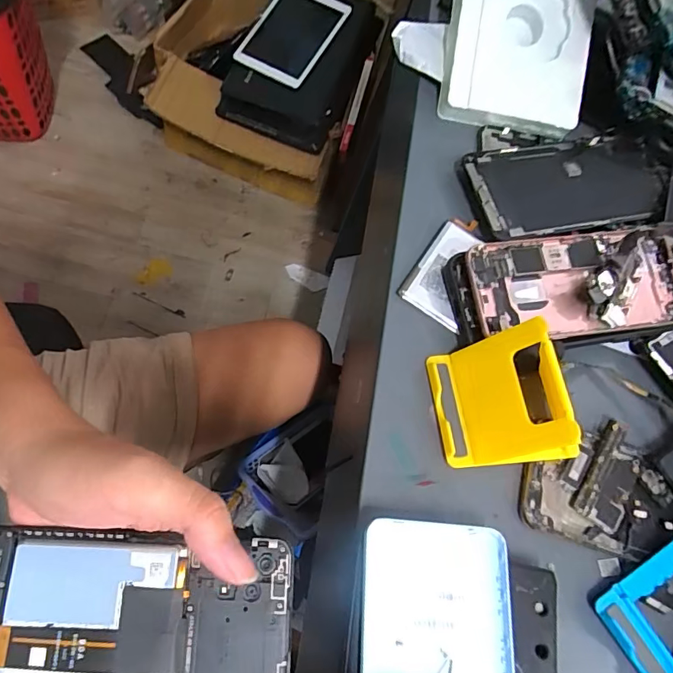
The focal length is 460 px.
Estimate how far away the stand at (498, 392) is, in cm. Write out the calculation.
Opposite edges: (524, 321), (567, 459)
Actual span ≈ 8.2 cm
Span in the image = sqrt((567 - 524)^2 + (459 - 321)^2) = 145 px
Distance from the camera = focal length * actual span / span in the image = 460 * 8.2 / 145 = 26.0 cm
